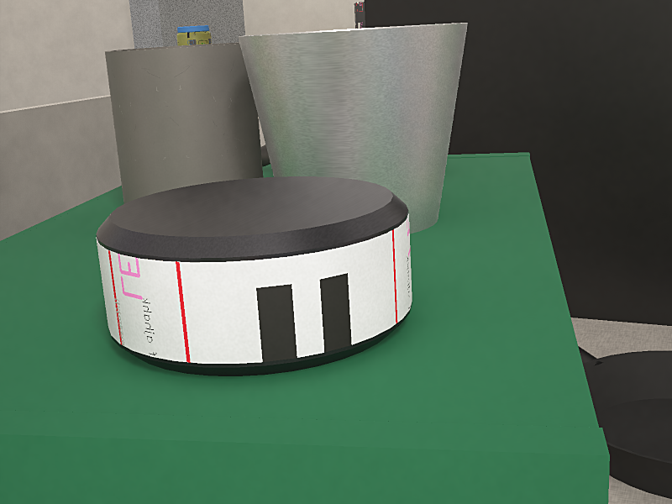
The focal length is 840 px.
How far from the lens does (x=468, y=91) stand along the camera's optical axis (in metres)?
1.08

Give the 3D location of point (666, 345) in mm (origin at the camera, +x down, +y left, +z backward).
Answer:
(111, -391, -992)

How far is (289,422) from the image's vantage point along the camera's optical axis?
0.582ft

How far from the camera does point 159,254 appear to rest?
0.20 meters

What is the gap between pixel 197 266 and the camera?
7.60 inches

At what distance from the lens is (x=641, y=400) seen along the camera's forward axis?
0.85 metres

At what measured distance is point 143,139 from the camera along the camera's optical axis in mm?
365

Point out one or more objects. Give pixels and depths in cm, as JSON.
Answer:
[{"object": "mug", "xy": [183, 118], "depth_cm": 35.9}, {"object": "cup", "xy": [361, 106], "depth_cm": 30.2}]

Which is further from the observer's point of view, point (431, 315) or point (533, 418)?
point (431, 315)

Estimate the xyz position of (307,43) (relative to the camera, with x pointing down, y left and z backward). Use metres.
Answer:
(-0.073, 0.010, -0.295)

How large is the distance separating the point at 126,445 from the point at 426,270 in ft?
0.44

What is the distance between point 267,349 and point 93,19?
12.523ft

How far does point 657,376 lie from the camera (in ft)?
2.81

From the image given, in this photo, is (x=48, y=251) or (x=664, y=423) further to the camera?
(x=664, y=423)

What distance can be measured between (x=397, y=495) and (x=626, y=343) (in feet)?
2.97

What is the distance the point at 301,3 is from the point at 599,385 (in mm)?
3161

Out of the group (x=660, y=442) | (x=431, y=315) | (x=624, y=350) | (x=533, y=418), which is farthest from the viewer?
(x=624, y=350)

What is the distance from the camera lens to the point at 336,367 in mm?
205
